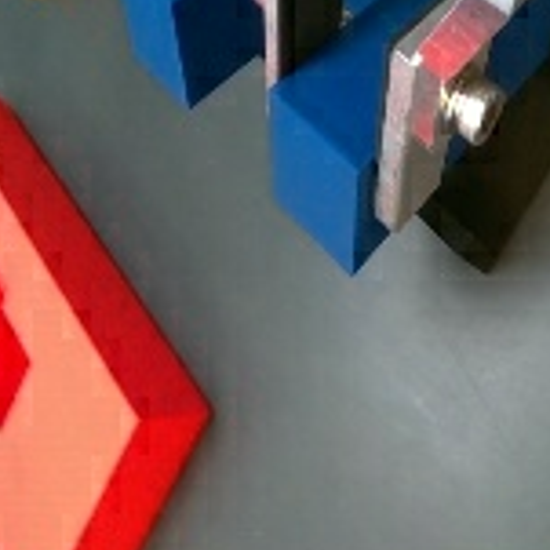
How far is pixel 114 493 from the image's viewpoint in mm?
254

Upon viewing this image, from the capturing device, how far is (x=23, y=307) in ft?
0.922

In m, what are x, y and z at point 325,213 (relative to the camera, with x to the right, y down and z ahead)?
(0.014, -0.013, 0.154)

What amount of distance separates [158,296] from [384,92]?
0.208 meters

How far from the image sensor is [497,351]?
0.218 meters

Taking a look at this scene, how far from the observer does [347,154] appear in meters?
0.140

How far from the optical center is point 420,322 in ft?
0.771

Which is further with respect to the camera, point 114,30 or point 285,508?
point 114,30

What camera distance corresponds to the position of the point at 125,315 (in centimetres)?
29.3

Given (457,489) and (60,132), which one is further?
(60,132)

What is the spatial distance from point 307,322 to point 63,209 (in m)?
0.158

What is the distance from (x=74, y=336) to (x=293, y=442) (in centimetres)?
10.4

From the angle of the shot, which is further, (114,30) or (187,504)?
(114,30)

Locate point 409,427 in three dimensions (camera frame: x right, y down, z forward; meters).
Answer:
(0.056, 0.047, 0.234)

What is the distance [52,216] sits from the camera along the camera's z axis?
0.318 meters

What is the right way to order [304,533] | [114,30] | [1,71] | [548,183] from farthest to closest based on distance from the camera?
[1,71], [114,30], [304,533], [548,183]

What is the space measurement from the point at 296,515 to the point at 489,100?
0.606 ft

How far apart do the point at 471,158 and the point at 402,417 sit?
8.4 centimetres

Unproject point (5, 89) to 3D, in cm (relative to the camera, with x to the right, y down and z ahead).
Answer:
(-18.1, -9.4, 39.3)

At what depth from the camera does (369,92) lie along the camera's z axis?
150mm

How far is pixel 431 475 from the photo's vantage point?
228mm

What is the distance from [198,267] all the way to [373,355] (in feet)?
0.330

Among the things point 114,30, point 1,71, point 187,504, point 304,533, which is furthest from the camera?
point 1,71
